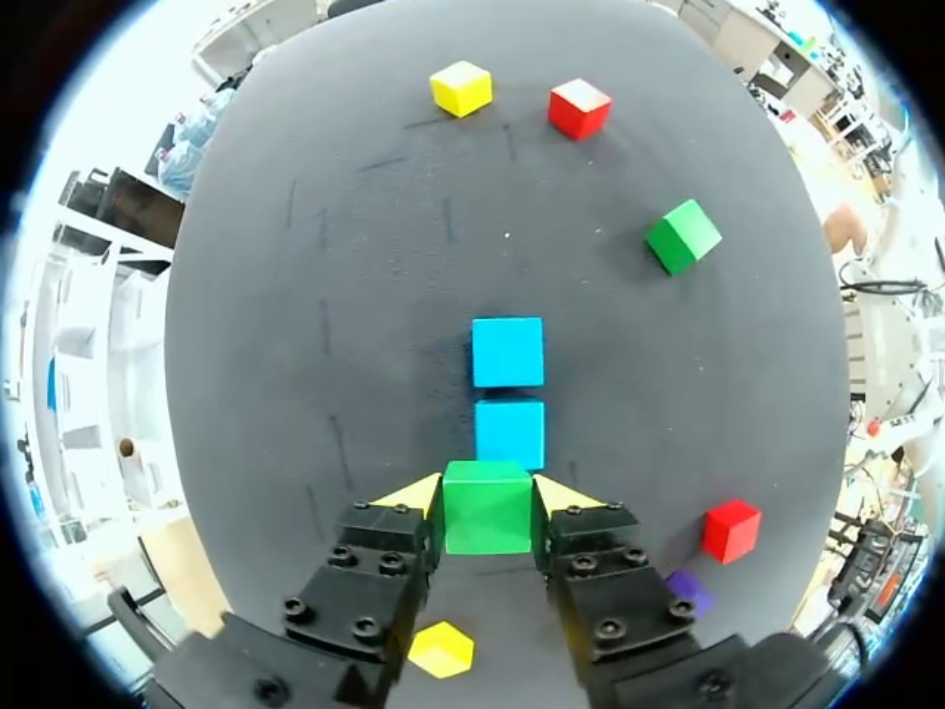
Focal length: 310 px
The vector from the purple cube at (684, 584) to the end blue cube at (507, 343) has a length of twenty centimetres.
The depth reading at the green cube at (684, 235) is thirteen centimetres.
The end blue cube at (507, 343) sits thirteen centimetres from the camera.
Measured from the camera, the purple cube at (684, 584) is fourteen centimetres away.
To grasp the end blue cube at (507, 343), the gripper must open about three centimetres.
